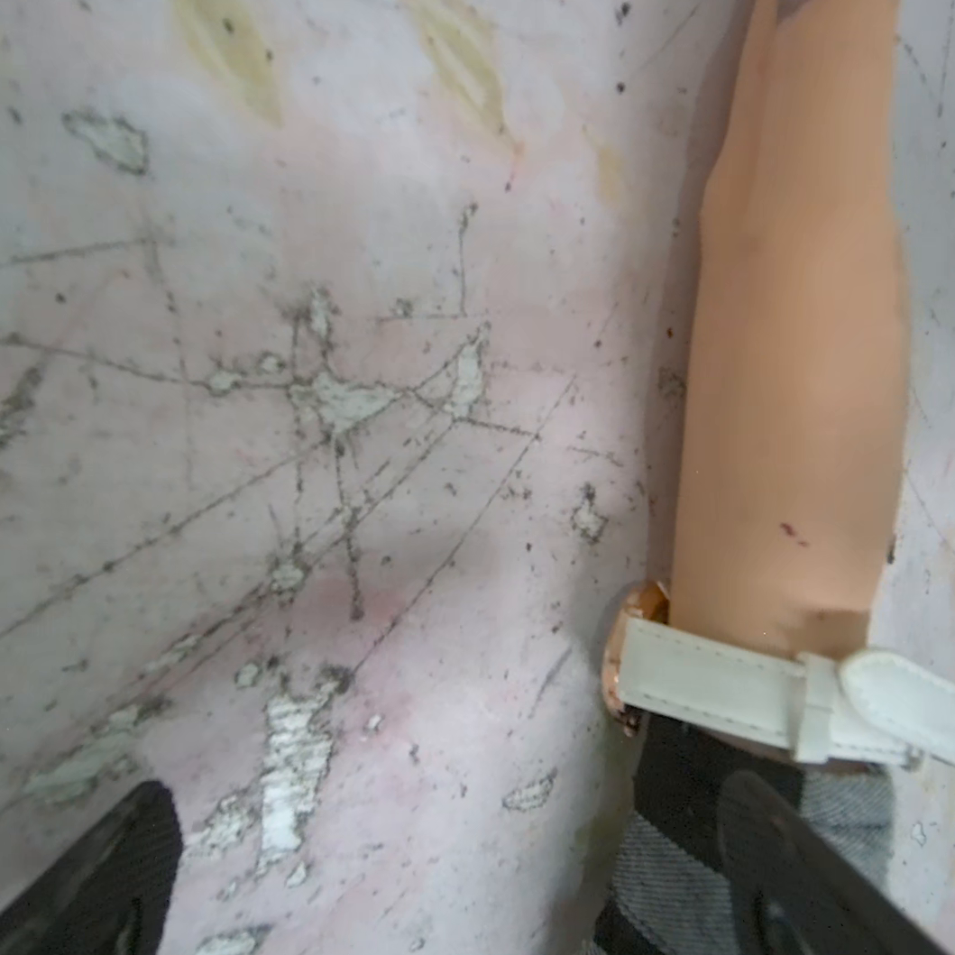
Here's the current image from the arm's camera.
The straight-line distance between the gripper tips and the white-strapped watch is 7.4 cm.
